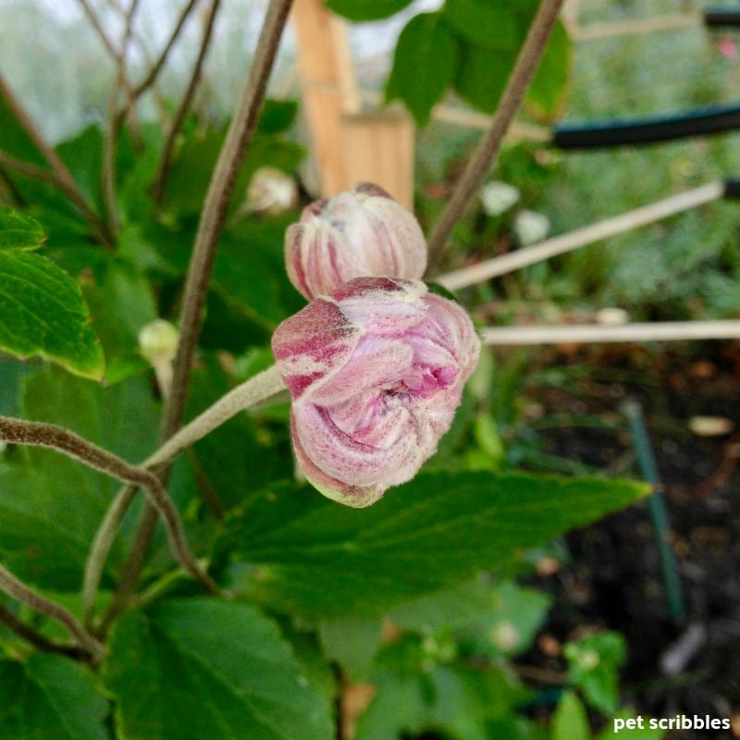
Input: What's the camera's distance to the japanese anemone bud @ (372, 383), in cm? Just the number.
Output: 12.1
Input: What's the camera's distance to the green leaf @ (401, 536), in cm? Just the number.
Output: 16.9
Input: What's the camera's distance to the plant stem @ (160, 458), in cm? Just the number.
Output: 13.5
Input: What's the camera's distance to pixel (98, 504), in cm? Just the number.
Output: 17.5
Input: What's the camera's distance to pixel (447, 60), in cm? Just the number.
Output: 18.3
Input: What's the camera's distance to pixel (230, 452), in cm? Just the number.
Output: 19.5
